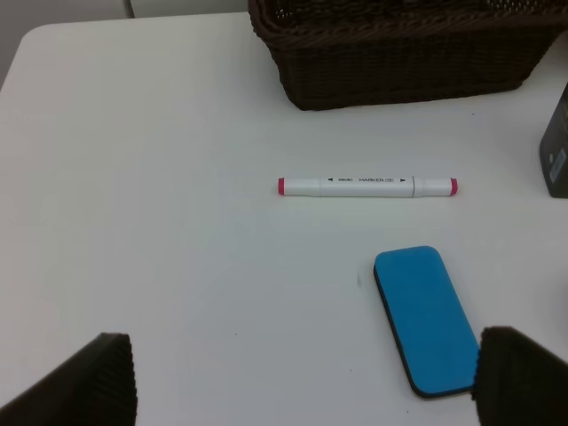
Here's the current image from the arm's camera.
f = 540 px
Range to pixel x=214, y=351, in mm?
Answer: Depth: 374 mm.
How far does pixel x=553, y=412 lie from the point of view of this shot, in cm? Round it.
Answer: Close to 9 cm.
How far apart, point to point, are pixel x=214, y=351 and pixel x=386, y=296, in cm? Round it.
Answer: It's about 13 cm.
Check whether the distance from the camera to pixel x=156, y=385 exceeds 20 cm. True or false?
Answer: True
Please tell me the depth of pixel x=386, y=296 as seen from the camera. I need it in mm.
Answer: Maybe 383 mm.
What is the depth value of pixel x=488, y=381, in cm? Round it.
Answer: Somewhere near 12 cm.
